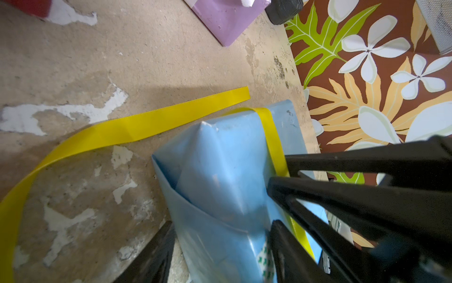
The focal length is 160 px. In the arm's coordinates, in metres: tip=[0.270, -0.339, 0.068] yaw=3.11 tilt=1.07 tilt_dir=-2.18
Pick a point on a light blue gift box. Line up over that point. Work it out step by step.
Light blue gift box: at (214, 166)
Where the gripper would land: (225, 229)
Error right in the picture ≈ -0.022 m
Error up in the picture ≈ 0.030 m
Picture right, in the arm's axes = (cos(yaw), sin(yaw)) = (cos(3.11), sin(3.11)) = (-1.000, 0.032)
Picture up, in the arm's axes = (-sin(yaw), cos(yaw)) = (-0.032, -1.000)
Move = error right × picture right + error up × picture up = -0.022 × (-1.000, 0.032) + 0.030 × (-0.032, -1.000) = (0.021, -0.031) m
New position = tip + move = (0.270, -0.339) + (0.021, -0.031) = (0.291, -0.370) m
Distance to move = √(0.021² + (-0.031)²) = 0.037 m
Lined up to begin with (within 0.02 m)? 0.037 ≥ 0.02, so no
